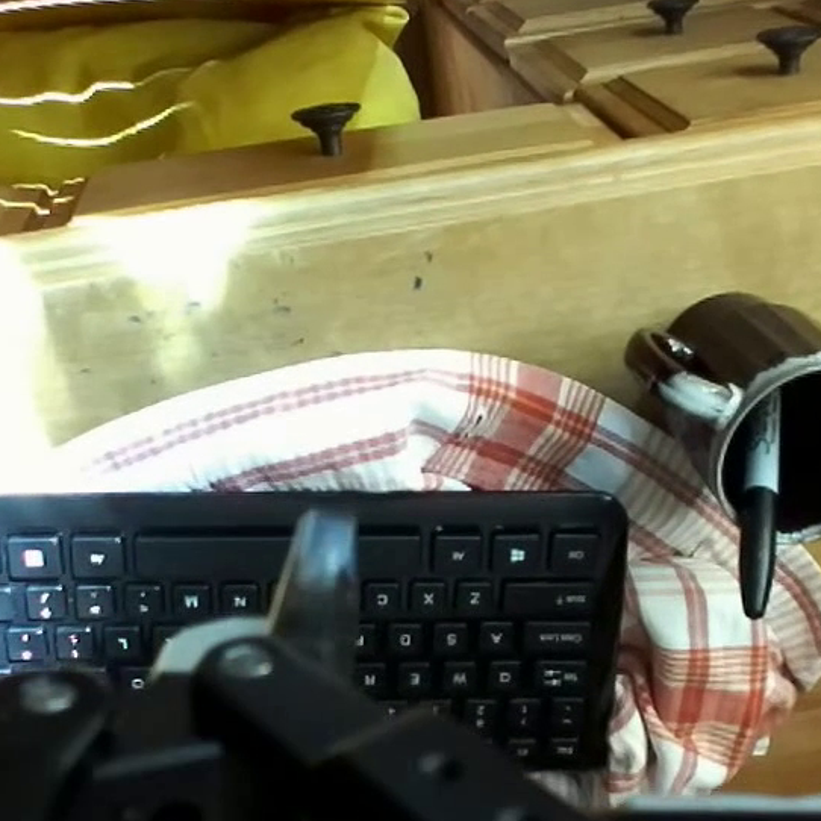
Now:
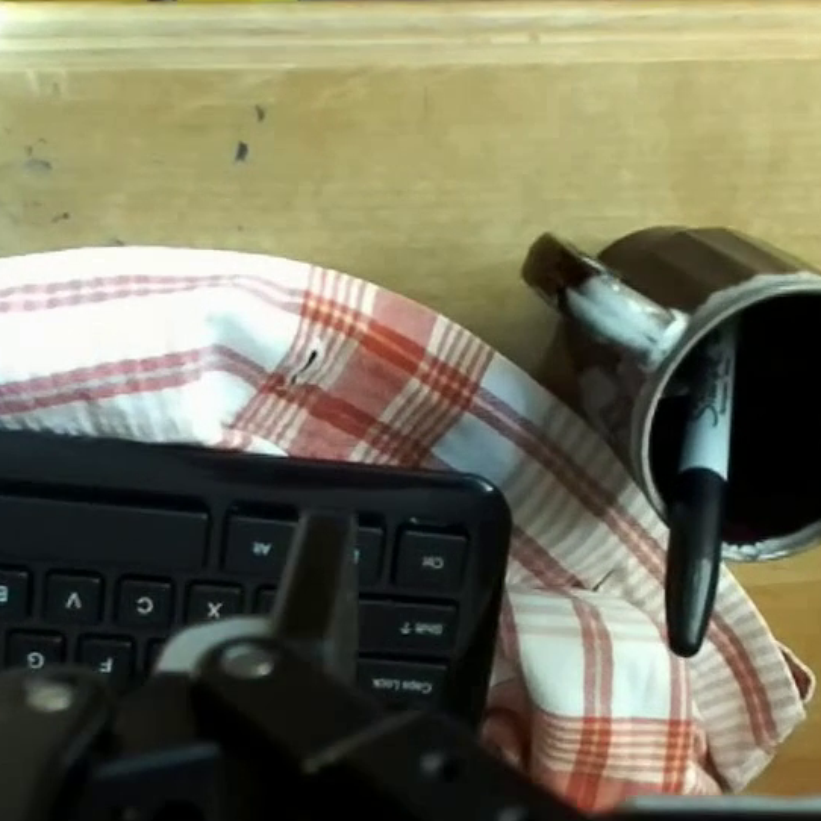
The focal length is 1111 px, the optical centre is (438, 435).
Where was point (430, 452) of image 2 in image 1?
[564, 471]
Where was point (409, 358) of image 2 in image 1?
[546, 411]
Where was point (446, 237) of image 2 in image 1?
[564, 320]
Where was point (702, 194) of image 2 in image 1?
[749, 268]
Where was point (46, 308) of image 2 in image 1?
[297, 407]
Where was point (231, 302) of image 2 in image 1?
[422, 391]
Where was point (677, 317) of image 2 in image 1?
[735, 392]
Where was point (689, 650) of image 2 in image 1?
[757, 613]
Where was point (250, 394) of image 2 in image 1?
[437, 447]
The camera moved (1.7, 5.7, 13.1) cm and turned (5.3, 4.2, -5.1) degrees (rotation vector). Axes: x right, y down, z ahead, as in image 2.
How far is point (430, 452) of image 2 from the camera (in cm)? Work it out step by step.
In image 1: (564, 471)
Lens distortion: small
Corrected for the turn = (564, 471) rotated by (-5.3, -4.2, 5.1) degrees = (474, 581)
Disparity in y = 581 - 452 = 129 px
Pixels from centre = 581 - 435 = 146 px
Depth = (focal length × move down - pixels from centre × move ahead) / disparity = (1111 × 5.7 - 146 × 13.1) / 129 = (6332.7 - 1912.6) / 129 = 4420.1 / 129 = 34.3 cm
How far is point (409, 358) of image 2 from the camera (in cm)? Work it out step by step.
In image 1: (546, 411)
Lens distortion: small
Corrected for the turn = (546, 411) rotated by (-5.3, -4.2, 5.1) degrees = (462, 520)
Disparity in y = 520 - 358 = 162 px
Pixels from centre = 520 - 435 = 85 px
Depth = (focal length × move down - pixels from centre × move ahead) / disparity = (1111 × 5.7 - 85 × 13.1) / 162 = (6332.7 - 1113.5) / 162 = 5219.2 / 162 = 32.2 cm
